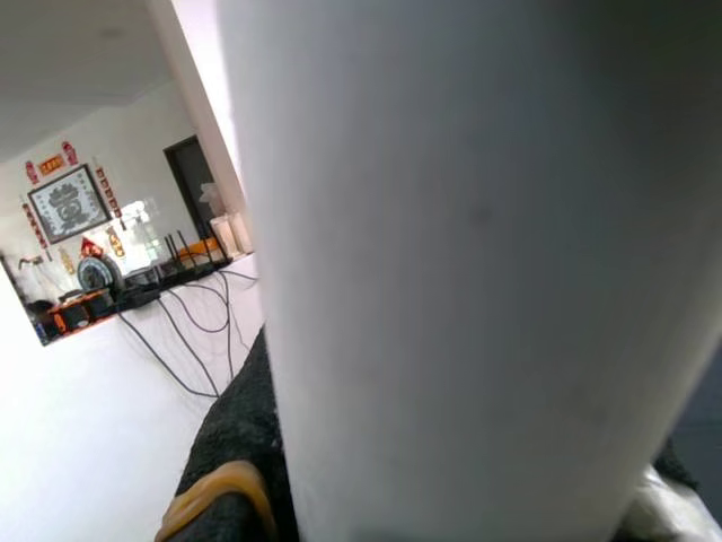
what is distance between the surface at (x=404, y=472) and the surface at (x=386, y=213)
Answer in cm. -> About 3.6 cm
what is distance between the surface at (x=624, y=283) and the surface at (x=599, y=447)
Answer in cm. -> About 2.3 cm
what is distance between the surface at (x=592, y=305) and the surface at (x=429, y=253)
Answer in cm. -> About 2.3 cm
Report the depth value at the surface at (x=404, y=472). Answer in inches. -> About 2.5 in
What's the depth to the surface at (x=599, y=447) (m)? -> About 0.064 m
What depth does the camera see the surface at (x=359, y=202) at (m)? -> About 0.062 m
